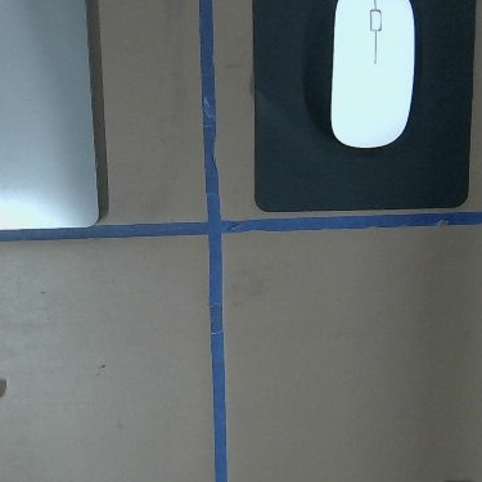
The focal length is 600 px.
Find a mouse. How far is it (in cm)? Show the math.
Pixel: (373, 43)
Endpoints: (332, 65), (413, 68)
Span in the image = √((413 − 332)² + (68 − 65)²) = 81 px
True span ≈ 5.8 cm
Distance = focal length × true span ÷ span in the image = 600 × 5.8 ÷ 81 = 43.0 cm
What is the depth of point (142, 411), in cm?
49.6
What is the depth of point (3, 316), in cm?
48.1
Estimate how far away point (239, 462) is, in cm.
50.4
